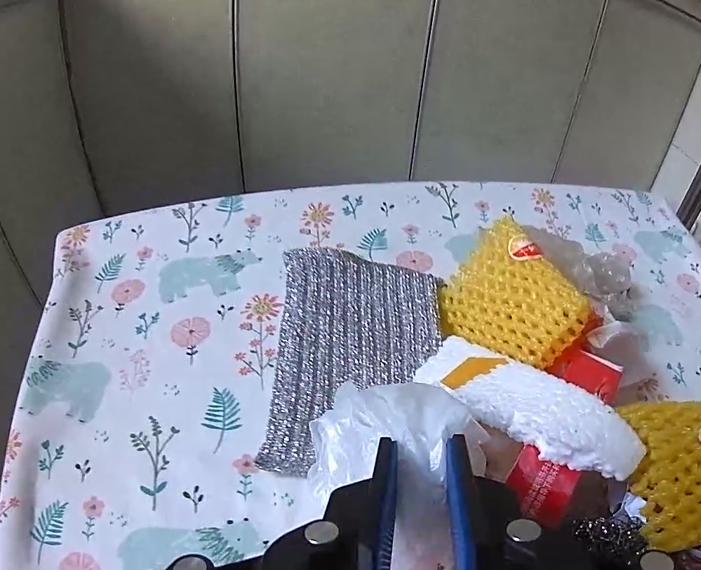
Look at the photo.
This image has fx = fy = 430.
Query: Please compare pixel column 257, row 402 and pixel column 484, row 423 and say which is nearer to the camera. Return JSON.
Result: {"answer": "pixel column 484, row 423"}
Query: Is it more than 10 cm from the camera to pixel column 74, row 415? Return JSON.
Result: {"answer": true}
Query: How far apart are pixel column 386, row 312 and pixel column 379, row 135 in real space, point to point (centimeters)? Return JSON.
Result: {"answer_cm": 81.3}
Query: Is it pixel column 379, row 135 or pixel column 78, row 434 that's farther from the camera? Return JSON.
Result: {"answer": "pixel column 379, row 135"}
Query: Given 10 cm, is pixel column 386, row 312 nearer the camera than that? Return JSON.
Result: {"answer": false}
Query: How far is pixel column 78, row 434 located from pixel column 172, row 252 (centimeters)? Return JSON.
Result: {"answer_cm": 13.2}
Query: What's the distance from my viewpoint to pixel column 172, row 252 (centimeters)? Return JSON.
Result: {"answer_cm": 26.8}
